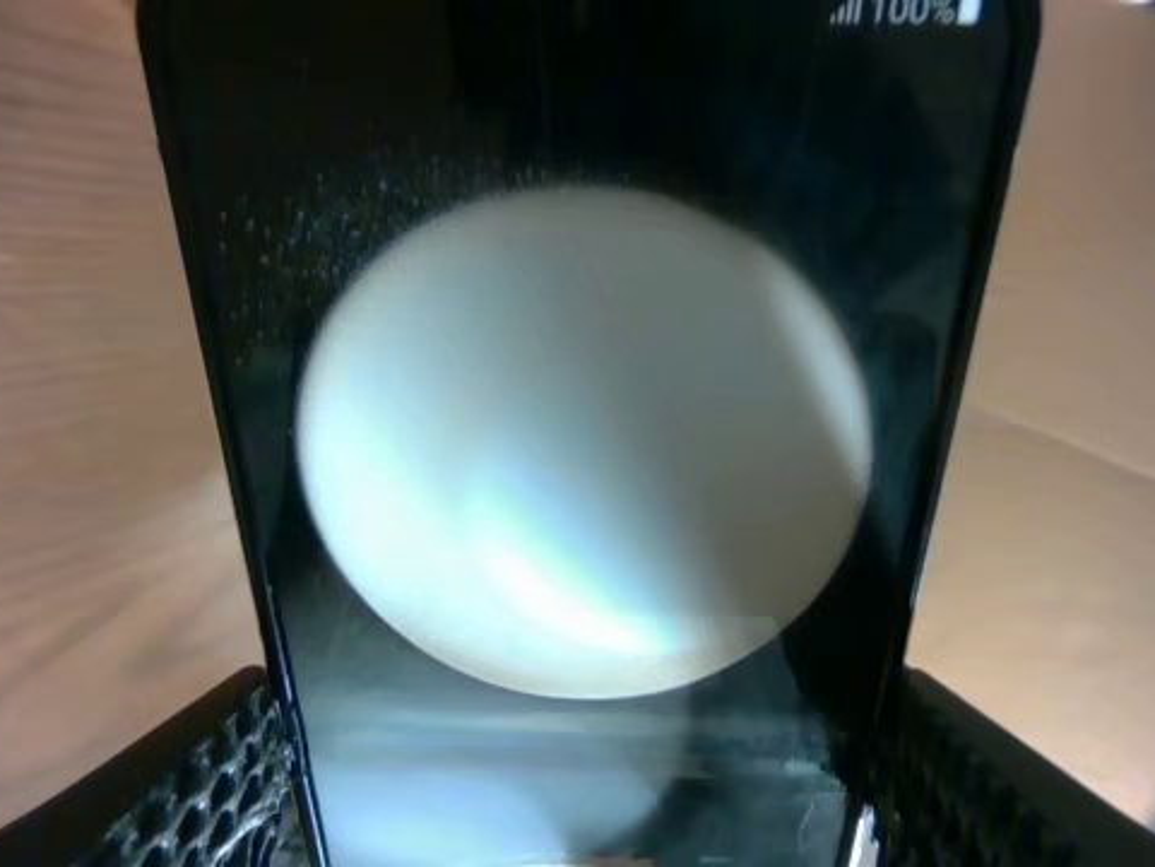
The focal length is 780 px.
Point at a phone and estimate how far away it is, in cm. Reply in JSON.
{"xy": [807, 121], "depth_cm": 6.4}
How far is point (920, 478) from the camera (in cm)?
7.7
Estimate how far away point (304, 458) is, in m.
0.077
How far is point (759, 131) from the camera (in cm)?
6.5
